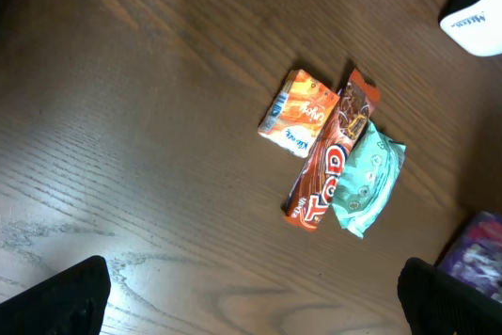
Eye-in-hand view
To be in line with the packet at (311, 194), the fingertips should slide 65 mm right.
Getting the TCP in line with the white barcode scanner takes 248 mm right and 67 mm up.
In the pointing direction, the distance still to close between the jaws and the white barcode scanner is 273 mm.
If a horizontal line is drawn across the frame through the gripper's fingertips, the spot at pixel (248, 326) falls below it.
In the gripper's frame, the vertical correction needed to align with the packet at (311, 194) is 101 mm down.
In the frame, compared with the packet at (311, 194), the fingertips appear lower.
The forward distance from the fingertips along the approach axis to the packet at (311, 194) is 215 mm.
